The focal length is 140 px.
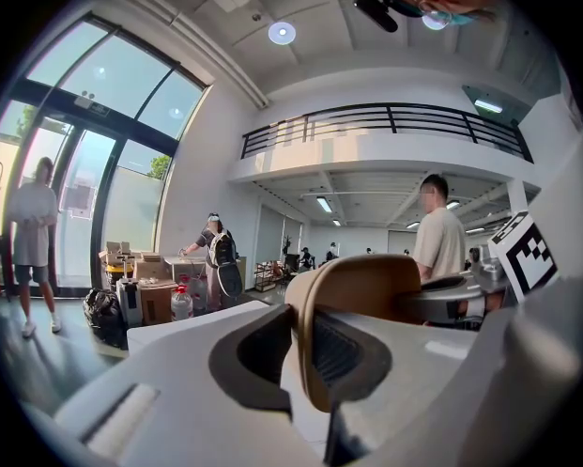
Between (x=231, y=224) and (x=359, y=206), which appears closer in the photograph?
(x=231, y=224)

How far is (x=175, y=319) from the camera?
1.147m

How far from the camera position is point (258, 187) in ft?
11.808

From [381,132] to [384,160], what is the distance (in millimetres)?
664

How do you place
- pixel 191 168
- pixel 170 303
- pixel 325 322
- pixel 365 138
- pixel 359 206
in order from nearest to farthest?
pixel 325 322
pixel 170 303
pixel 365 138
pixel 191 168
pixel 359 206

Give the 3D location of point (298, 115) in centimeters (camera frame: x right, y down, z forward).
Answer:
(12.7, -245.8, 244.7)

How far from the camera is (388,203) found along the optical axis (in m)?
3.431

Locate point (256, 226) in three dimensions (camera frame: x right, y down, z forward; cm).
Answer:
(-89.3, -16.9, 359.1)

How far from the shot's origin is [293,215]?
205.49 inches

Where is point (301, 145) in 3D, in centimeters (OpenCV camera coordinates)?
(16.1, -141.5, 205.7)

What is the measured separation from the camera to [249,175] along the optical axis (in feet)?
8.156

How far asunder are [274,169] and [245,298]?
279.2 centimetres

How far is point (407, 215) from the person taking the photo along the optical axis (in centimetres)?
393.6

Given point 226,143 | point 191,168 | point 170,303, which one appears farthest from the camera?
point 226,143

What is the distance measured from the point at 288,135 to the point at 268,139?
45.6 cm

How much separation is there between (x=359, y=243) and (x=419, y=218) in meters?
2.349

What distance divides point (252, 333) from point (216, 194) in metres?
2.983

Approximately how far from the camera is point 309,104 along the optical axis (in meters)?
2.362

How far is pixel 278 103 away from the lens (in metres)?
2.804

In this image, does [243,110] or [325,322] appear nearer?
[325,322]

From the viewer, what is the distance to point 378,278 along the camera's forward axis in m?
0.129

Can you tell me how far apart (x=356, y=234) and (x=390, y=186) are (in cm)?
260.9

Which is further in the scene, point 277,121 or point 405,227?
point 405,227
